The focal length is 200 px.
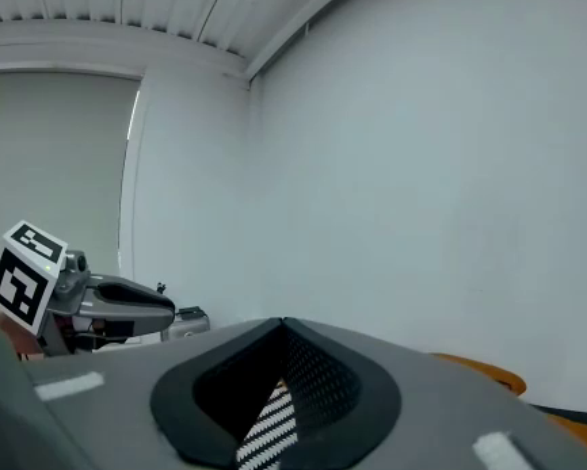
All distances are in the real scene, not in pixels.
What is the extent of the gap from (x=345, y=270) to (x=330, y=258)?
0.12m

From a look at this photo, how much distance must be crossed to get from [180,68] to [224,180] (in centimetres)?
125.8

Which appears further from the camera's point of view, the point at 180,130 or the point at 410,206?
the point at 180,130

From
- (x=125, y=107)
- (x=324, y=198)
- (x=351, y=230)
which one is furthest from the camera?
(x=125, y=107)

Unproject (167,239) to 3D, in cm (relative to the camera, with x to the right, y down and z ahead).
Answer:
(-104.6, 4.3, 153.6)

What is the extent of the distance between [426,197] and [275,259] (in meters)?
1.15

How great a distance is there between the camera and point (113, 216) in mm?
1388

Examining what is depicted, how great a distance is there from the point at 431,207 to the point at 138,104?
7.345ft

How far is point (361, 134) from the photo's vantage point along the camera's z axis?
38.60 inches

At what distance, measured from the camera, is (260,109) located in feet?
6.10

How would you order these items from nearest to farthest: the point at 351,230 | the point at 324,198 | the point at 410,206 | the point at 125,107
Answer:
the point at 410,206
the point at 351,230
the point at 324,198
the point at 125,107

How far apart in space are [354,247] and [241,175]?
1356mm

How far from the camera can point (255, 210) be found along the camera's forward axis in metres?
1.87

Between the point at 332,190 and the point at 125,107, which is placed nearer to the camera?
the point at 332,190

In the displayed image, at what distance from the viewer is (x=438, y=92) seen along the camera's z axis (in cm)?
64.6

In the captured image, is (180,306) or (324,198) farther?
(180,306)

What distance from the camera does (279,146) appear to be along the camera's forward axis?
1.57 m

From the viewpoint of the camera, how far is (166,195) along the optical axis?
1.52m

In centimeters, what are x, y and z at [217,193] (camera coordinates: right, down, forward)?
(-69.3, -38.1, 177.1)

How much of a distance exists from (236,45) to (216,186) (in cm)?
151.2

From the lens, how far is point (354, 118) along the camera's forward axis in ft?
3.30

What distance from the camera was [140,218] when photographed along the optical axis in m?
1.41

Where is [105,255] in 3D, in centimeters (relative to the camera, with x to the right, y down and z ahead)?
(-158.2, 19.3, 134.9)
